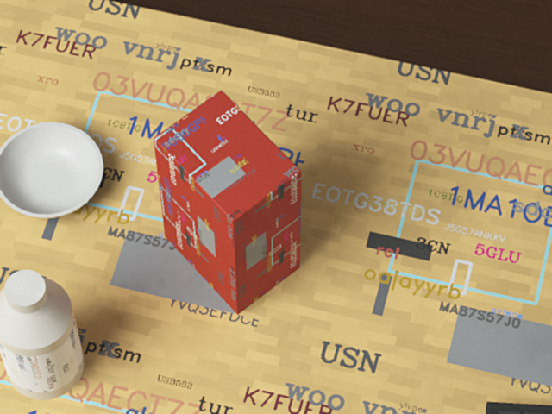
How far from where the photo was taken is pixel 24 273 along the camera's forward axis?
1413mm

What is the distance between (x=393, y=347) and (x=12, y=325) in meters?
0.31

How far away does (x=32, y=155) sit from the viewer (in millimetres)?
1613

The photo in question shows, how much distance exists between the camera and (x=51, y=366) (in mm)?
1463

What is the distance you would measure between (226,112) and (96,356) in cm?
23.2

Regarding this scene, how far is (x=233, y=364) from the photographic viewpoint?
1.53 m

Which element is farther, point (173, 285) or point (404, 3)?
point (404, 3)

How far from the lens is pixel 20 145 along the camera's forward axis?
1.61m

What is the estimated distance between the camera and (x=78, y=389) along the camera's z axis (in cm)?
151.6

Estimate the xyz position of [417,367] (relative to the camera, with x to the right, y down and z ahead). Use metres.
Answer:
(0.113, 0.128, 1.524)

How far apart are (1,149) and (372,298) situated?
0.33m

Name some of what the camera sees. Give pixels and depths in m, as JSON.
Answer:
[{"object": "bottle", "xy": [39, 336], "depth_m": 1.425}, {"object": "bowl", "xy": [49, 170], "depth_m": 1.609}]

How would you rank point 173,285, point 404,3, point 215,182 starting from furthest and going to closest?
point 404,3, point 173,285, point 215,182

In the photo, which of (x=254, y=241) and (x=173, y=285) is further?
(x=173, y=285)

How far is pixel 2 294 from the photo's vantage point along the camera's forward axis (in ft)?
4.72

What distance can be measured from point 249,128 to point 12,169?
25.7 cm

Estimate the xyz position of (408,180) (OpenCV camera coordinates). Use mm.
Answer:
(112, -22, 1608)

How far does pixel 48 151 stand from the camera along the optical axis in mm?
1616
